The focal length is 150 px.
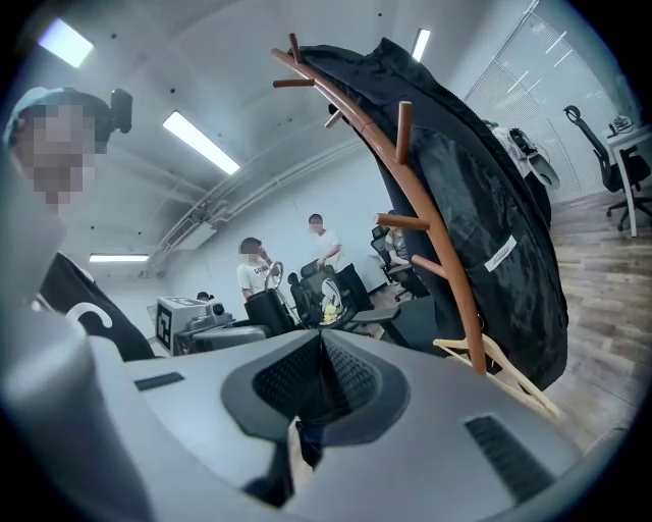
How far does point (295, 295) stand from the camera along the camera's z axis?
2.05m

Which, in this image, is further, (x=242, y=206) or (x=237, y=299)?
(x=237, y=299)

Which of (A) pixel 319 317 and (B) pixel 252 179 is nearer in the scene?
(A) pixel 319 317

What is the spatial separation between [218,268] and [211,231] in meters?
0.89

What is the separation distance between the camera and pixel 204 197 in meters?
2.20

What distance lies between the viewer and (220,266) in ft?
10.66

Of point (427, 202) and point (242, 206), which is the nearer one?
point (427, 202)

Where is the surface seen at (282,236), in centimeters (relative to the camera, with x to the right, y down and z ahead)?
(-91.1, -46.9, 313.8)

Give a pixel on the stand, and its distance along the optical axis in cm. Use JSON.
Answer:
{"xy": [434, 220], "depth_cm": 21.1}

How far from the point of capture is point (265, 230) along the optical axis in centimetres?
316.0

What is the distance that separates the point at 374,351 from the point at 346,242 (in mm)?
3019

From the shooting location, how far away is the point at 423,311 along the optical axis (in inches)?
33.52

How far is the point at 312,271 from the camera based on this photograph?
2172 mm

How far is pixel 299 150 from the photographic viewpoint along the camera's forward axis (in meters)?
2.75

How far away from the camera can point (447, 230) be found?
205 mm

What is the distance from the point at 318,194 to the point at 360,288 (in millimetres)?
2092

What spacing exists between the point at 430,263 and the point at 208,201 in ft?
11.28

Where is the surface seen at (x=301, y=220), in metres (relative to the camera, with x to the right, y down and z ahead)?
(-0.520, -0.779, 3.107)
